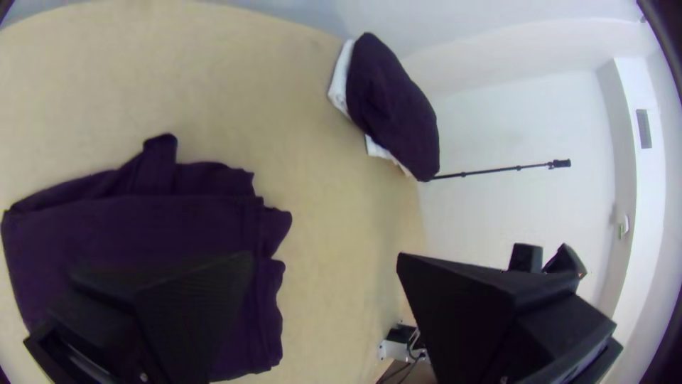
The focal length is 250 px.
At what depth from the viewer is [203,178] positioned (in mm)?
208

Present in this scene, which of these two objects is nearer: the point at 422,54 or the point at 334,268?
the point at 334,268

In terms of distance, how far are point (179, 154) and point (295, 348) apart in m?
0.288

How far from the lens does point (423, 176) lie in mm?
517

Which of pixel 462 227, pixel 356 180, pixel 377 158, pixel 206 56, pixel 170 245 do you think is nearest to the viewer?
pixel 170 245

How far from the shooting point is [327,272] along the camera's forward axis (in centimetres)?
35.6

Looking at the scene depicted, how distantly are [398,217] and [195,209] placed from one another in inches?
17.39

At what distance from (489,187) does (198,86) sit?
1.736 meters

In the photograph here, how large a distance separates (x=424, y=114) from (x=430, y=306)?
49.7 cm

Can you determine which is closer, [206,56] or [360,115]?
[206,56]

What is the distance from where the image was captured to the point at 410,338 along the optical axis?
43.7 centimetres

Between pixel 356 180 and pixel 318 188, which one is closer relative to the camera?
pixel 318 188

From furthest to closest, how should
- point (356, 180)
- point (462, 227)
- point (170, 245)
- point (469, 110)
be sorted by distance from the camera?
1. point (462, 227)
2. point (469, 110)
3. point (356, 180)
4. point (170, 245)

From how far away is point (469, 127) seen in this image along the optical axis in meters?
1.393

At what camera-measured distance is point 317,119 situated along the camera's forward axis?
0.372 m

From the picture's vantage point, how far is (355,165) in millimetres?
431

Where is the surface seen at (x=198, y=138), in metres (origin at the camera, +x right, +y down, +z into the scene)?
(-0.134, -0.062, 0.233)

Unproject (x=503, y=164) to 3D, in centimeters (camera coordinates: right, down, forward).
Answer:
(118.3, -21.1, 129.1)

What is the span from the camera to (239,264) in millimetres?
91

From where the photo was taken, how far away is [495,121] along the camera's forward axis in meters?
1.265

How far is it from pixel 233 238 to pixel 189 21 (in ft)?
0.899

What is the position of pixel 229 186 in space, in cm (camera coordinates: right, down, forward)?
(-8.9, -0.9, 22.0)

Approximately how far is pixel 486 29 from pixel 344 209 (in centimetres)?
84.2
